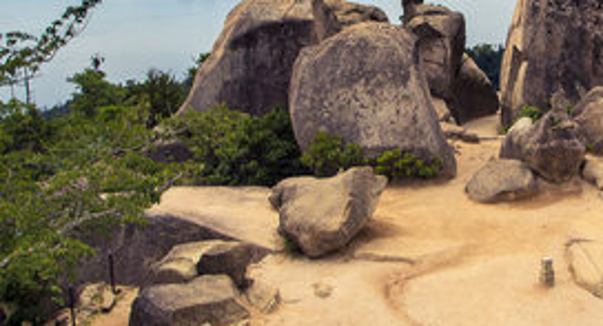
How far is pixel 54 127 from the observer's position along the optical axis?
19.3 meters

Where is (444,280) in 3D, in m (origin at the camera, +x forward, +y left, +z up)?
(12.67, -2.42, -1.98)

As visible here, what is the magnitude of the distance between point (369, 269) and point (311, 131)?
5.74 meters

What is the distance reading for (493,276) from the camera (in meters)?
12.5

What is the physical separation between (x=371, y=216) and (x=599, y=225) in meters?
4.48

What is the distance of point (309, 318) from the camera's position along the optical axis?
1186 centimetres

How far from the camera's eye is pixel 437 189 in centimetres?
1709

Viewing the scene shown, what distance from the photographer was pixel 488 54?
45536mm

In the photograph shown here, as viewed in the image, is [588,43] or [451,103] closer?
[588,43]

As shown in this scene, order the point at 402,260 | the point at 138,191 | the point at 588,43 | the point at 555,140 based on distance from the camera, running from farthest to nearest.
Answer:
1. the point at 588,43
2. the point at 555,140
3. the point at 402,260
4. the point at 138,191

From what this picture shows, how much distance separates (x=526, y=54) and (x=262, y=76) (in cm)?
808

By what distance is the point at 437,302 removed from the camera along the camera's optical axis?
1195 cm

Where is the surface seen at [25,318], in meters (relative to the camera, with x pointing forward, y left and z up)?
(14.47, 4.69, -2.66)

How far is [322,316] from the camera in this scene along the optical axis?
469 inches

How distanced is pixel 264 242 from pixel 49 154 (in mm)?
4205

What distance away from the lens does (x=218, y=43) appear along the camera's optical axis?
23128mm

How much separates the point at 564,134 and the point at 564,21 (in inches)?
284

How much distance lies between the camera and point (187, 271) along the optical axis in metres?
12.9

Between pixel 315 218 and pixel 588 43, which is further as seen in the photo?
pixel 588 43

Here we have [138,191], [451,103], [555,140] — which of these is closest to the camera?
[138,191]

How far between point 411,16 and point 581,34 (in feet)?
25.8

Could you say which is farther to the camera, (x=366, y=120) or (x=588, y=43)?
(x=588, y=43)

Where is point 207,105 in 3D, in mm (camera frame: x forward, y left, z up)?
(22219, 2583, 1666)
